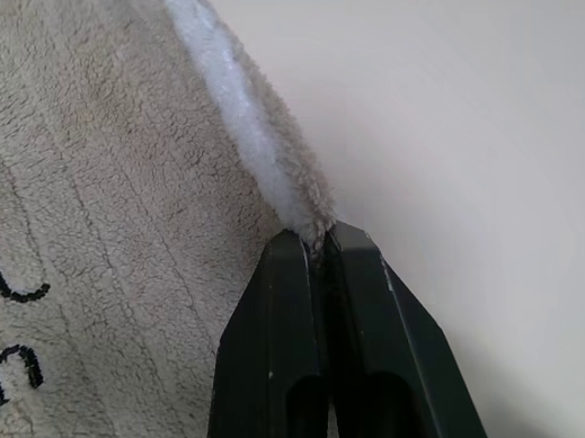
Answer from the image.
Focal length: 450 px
Estimate depth: the towel located at (61, 169).
Options: 1.0 cm | 2.1 cm | 10.1 cm | 4.6 cm
10.1 cm

I want to know how far the surface at (233, 179) is from the camera.
Options: 10.4 cm | 5.5 cm
10.4 cm

how far away is the surface at (107, 159) from the camera in this shot
Options: 10.3 cm | 21.8 cm
10.3 cm

Compute the depth of the surface at (49, 257) in camera coordinates.
Options: 18.6 cm | 9.6 cm
9.6 cm

depth of the surface at (7, 77)
Options: 4.9 cm | 1.1 cm | 10.6 cm | 2.3 cm
10.6 cm

How far away does the surface at (122, 69) sit from the point where this was shot?
Options: 17.8 cm | 29.2 cm | 6.6 cm | 10.8 cm
10.8 cm

Say the depth of the surface at (236, 250).
Options: 6.7 cm | 4.5 cm | 10.0 cm | 14.9 cm
10.0 cm

How far does the surface at (254, 208) lie from the point of view of this shot?
Options: 2.9 cm | 10.2 cm | 5.4 cm | 1.5 cm
10.2 cm

